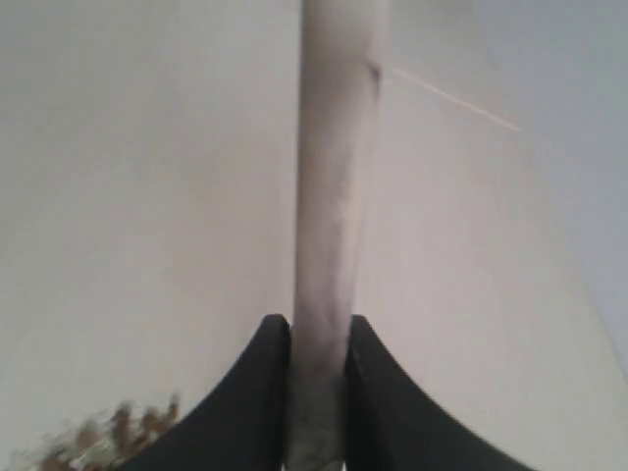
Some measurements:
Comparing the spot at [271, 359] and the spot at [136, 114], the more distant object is the spot at [136, 114].
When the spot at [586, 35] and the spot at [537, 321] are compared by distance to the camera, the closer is the spot at [537, 321].
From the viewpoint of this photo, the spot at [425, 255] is 0.45 m away.
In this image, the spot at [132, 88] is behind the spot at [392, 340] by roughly 0.06 m.
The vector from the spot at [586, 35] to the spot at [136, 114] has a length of 0.57 m.
